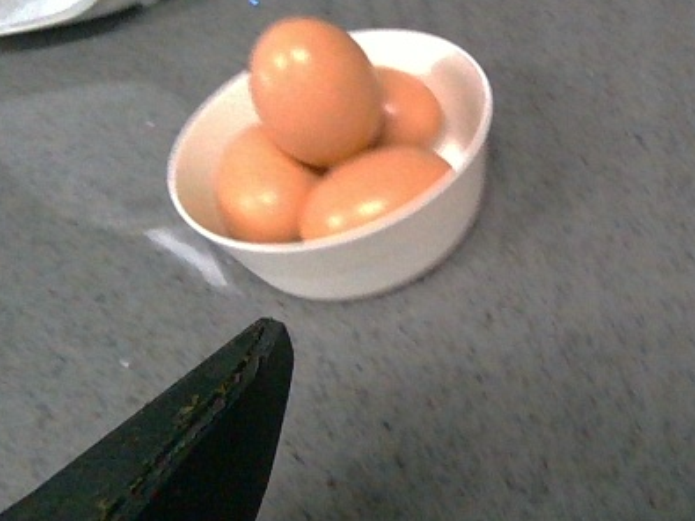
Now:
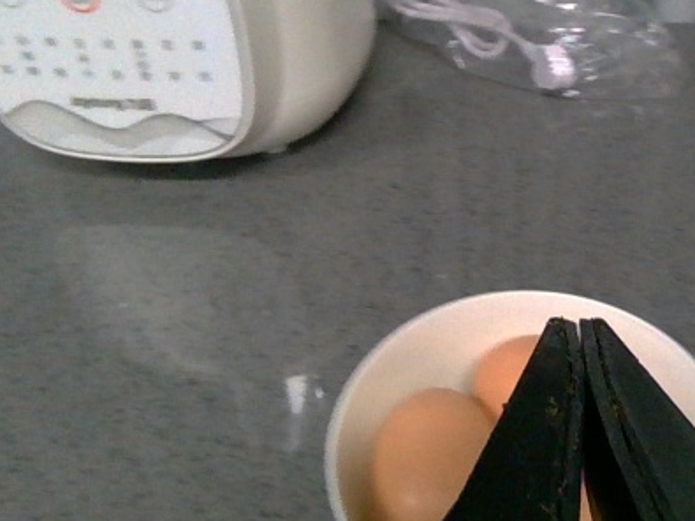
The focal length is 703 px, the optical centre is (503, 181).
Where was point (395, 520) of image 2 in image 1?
[239, 218]
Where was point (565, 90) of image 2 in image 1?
out of view
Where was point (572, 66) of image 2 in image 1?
out of view
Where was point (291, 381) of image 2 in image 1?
hidden
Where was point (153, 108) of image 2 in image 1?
out of view
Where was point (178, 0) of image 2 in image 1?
out of view
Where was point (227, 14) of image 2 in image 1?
out of view
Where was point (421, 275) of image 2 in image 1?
hidden
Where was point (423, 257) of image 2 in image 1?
hidden
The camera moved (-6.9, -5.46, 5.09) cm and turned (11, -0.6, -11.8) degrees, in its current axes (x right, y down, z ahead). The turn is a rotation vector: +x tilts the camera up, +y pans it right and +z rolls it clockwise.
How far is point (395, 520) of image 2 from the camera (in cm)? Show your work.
In image 1: (239, 218)
Lens distortion: small
Corrected for the turn = (239, 218) rotated by (-11, 0.6, 11.8) degrees = (226, 299)
Parallax in y = 299 - 520 = -221 px
Pixels from centre = 299 - 181 = 118 px
Depth = (focal length * move down - pixels from centre * move ahead) / parallax = (703 * (-5.46) - 118 * 5.09) / (-221) = (-3838.38 - 600.62) / (-221) = -4439 / (-221) = 20.1 cm
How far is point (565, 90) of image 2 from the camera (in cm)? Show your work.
In image 1: out of view, so can't triangulate
Estimated depth ~ 49.7 cm
